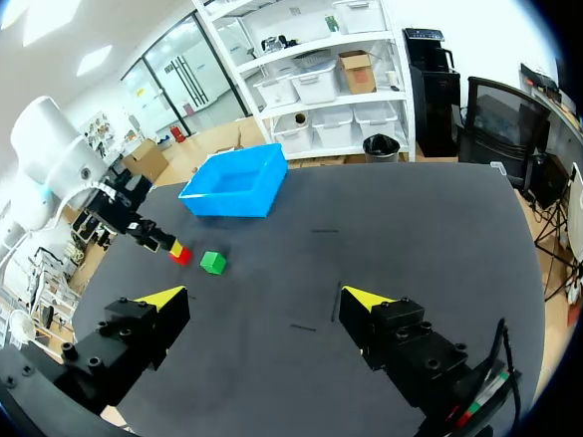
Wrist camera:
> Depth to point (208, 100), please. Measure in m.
3.152
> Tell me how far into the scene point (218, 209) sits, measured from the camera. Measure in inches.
17.5
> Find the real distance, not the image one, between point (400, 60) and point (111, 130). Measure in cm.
490.9
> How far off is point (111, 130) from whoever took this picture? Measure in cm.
289.0
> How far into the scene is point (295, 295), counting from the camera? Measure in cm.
28.7
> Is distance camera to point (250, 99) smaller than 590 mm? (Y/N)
N
